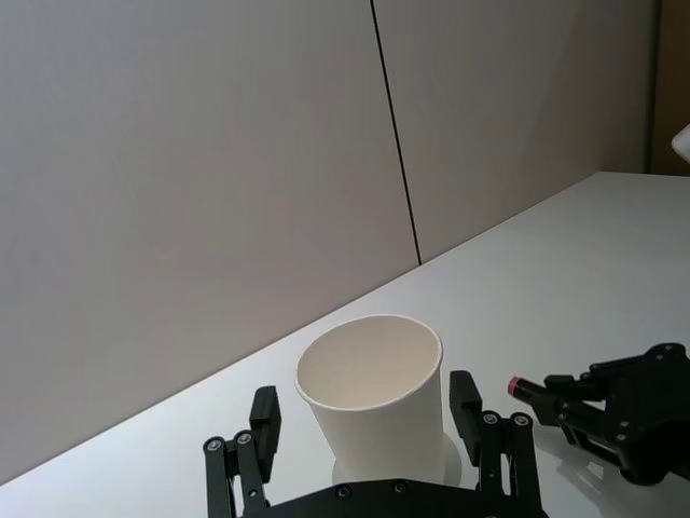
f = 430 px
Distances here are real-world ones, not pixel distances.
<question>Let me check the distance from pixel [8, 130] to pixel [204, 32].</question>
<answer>0.181 metres</answer>
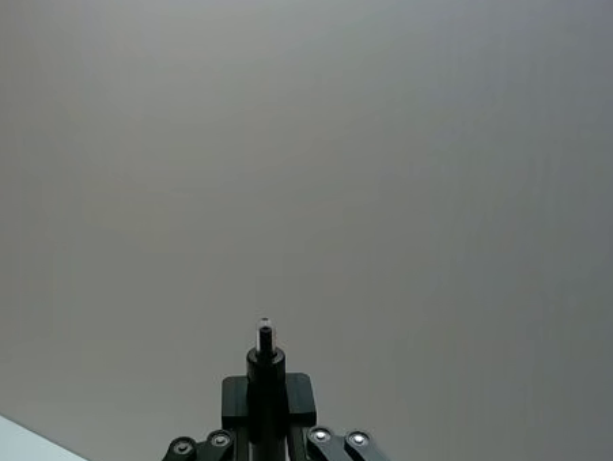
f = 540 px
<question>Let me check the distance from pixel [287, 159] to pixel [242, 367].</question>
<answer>0.200 metres</answer>
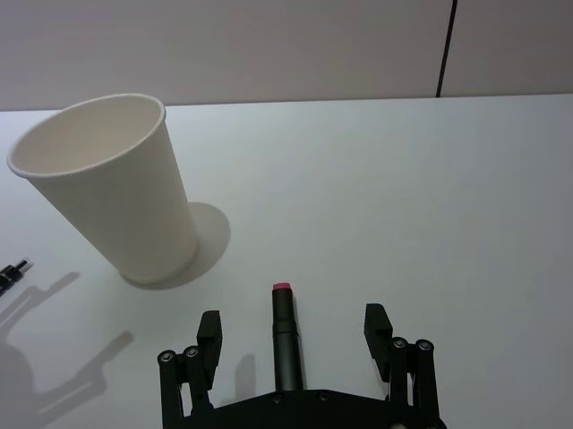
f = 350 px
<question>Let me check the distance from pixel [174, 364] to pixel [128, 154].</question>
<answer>0.111 metres</answer>
